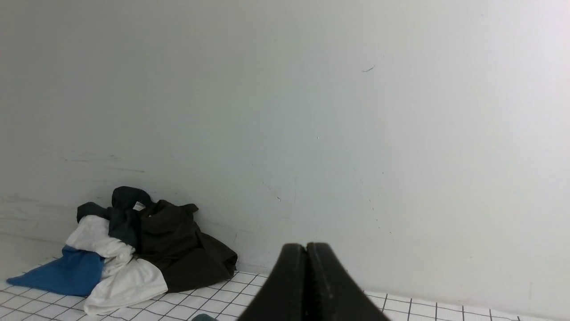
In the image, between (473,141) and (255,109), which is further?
(255,109)

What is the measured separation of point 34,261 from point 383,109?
3.101ft

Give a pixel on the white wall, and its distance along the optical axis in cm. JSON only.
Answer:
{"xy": [311, 111], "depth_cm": 79.0}

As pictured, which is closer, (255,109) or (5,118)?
(255,109)

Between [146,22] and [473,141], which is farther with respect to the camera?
[146,22]

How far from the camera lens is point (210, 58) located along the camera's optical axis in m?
0.839

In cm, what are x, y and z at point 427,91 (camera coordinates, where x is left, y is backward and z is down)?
(-23.5, -70.9, -13.3)

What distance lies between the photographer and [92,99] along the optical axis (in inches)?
38.02

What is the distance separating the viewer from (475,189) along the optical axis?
71.7cm

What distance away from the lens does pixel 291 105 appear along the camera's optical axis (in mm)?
802

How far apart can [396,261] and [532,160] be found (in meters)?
0.304

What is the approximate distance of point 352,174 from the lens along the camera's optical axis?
0.790 metres

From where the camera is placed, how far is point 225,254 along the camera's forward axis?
89.8 cm

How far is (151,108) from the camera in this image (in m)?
0.917

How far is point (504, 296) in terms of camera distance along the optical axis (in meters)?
0.745

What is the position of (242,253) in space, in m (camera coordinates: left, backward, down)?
(0.118, -0.925, 0.196)

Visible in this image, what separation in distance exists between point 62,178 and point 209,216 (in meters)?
0.435

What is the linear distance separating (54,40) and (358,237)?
83.9 centimetres
